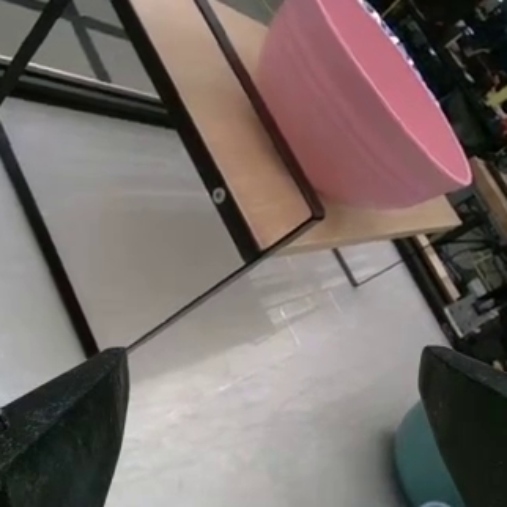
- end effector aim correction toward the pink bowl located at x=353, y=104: 4.5 cm right, then 5.2 cm up
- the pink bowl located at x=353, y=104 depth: 23.1 cm
